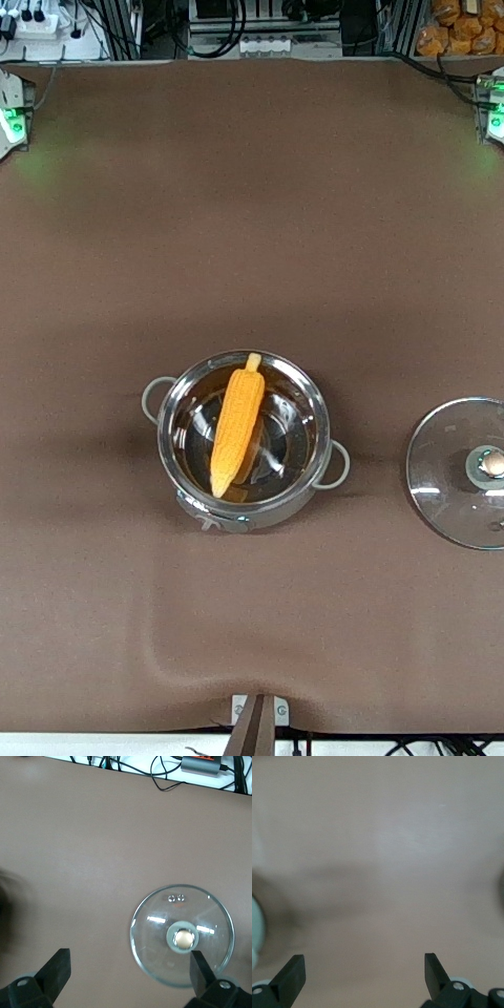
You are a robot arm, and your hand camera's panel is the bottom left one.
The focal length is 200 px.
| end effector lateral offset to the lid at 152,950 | Right: 0.031 meters. |
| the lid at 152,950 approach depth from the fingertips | 0.308 meters. |
